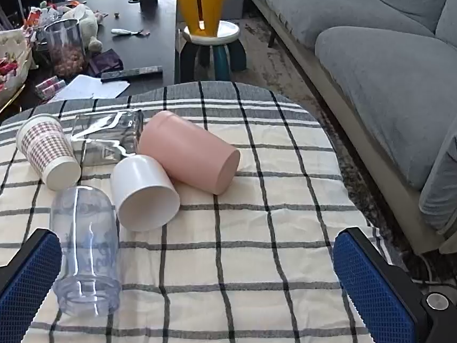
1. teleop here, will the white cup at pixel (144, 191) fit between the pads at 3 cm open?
No.
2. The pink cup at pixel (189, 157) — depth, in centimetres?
36.7 cm.
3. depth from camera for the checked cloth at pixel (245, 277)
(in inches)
12.0 in.
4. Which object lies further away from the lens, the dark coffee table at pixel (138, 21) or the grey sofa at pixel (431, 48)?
The dark coffee table.
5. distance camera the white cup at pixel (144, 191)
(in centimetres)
32.3 cm.
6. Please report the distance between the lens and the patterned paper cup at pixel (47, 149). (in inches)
15.2 in.
